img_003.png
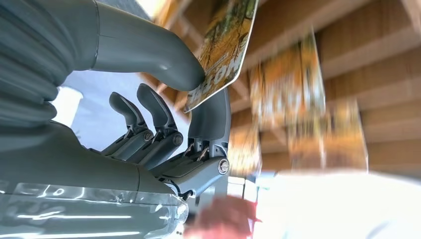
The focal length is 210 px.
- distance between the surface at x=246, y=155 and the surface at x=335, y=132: 9 centimetres
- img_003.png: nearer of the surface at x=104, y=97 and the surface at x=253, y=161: the surface at x=253, y=161
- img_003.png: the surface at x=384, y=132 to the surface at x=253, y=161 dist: 11 centimetres
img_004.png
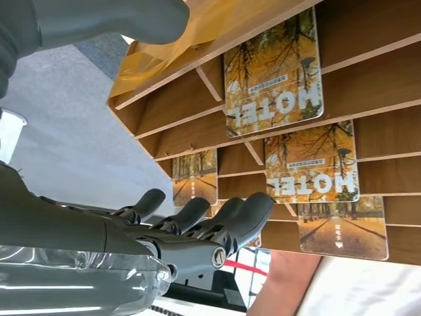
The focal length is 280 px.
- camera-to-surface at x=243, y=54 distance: 15 centimetres
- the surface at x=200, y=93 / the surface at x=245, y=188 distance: 7 centimetres
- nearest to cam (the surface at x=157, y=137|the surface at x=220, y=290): the surface at x=157, y=137
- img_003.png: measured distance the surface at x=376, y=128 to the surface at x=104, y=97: 234 centimetres
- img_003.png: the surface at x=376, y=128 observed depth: 14 centimetres
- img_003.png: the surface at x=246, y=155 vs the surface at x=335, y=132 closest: the surface at x=335, y=132
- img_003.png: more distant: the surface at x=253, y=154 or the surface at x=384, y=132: the surface at x=253, y=154
